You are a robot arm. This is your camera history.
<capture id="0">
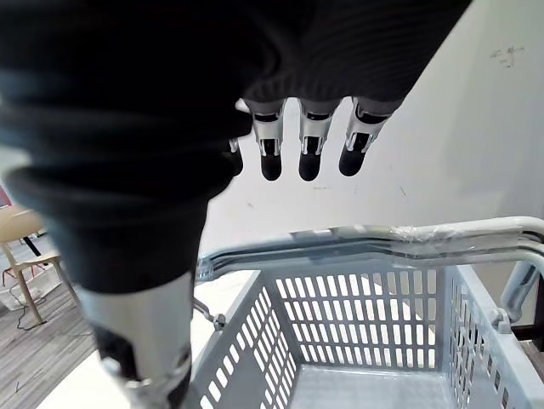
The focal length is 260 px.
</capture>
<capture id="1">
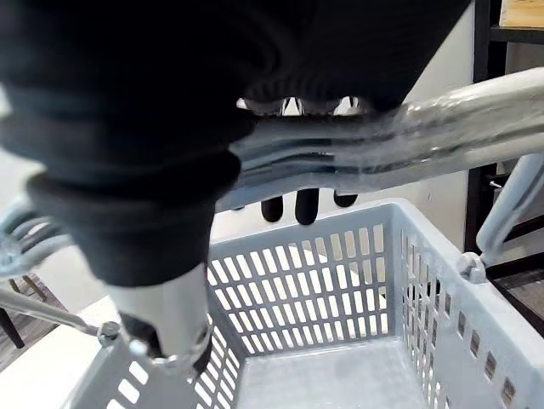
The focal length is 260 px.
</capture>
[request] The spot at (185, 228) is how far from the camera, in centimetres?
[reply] 6 centimetres
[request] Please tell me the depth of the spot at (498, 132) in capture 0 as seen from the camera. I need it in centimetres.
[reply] 51 centimetres
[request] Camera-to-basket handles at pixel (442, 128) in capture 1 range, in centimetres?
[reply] 9 centimetres
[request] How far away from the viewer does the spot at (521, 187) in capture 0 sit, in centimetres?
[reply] 52 centimetres
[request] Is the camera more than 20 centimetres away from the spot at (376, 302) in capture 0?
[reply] yep
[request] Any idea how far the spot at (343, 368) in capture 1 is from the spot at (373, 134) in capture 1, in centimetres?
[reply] 32 centimetres
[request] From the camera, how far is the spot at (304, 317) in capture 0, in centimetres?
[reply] 40 centimetres
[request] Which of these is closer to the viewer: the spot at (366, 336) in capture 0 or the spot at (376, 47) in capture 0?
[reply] the spot at (376, 47) in capture 0
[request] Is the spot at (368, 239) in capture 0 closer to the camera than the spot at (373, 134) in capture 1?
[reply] nope
